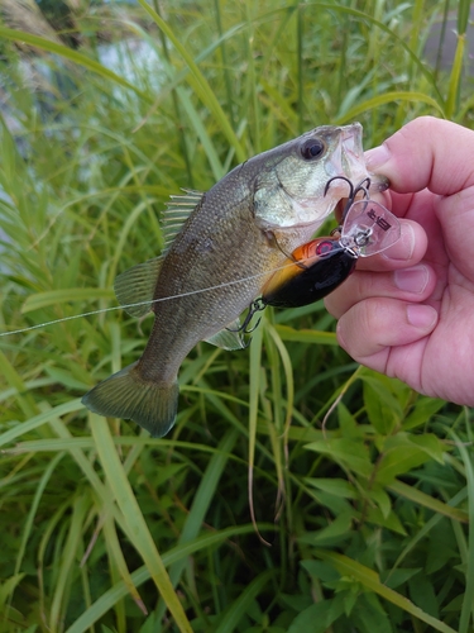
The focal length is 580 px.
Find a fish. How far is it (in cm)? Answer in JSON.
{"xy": [224, 262], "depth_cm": 21.5}
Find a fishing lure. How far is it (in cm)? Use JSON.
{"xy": [330, 255], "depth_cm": 19.8}
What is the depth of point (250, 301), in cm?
21.8
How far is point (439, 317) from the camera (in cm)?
27.0
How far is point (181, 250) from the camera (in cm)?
22.1
